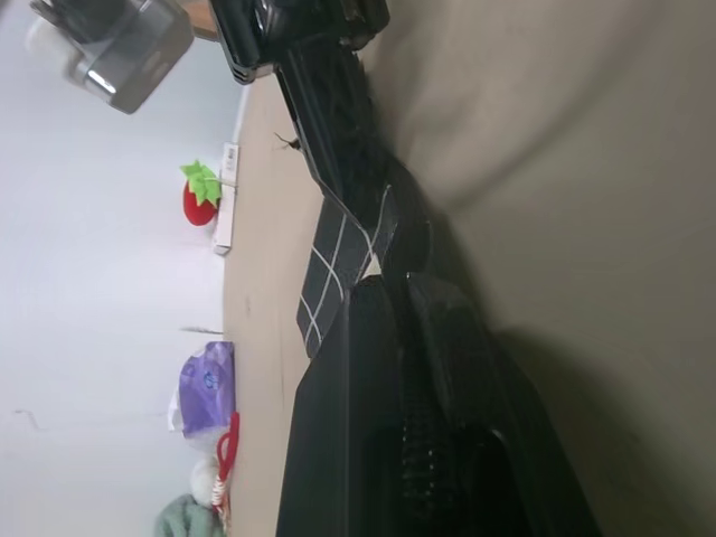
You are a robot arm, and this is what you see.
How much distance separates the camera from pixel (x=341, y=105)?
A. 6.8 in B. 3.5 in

A

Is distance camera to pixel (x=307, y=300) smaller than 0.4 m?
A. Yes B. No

A

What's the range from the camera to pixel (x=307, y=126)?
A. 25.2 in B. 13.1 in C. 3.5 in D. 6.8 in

D

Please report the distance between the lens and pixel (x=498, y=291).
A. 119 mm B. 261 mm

A

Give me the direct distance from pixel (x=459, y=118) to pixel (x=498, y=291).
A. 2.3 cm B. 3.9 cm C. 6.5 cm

C

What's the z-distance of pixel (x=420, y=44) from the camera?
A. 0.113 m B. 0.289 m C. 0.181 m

C

